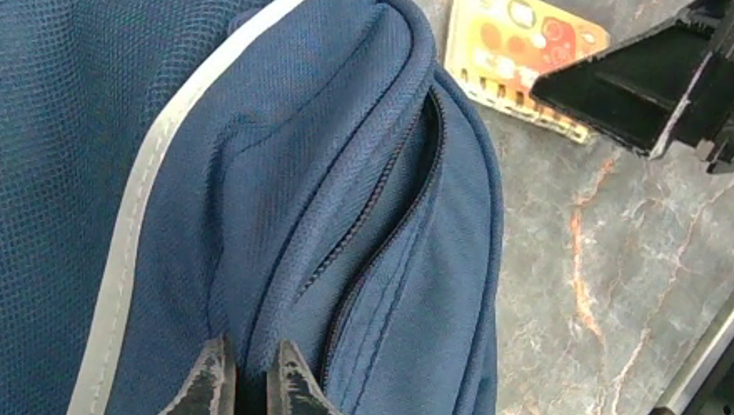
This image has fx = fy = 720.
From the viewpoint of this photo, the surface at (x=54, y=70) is 20.4 cm away.
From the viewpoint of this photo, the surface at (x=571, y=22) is 48.6 cm away.
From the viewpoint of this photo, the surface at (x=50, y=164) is 19.8 cm away.
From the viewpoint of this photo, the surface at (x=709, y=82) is 35.6 cm away.
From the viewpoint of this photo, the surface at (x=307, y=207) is 14.5 cm away.
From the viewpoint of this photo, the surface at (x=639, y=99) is 36.8 cm away.
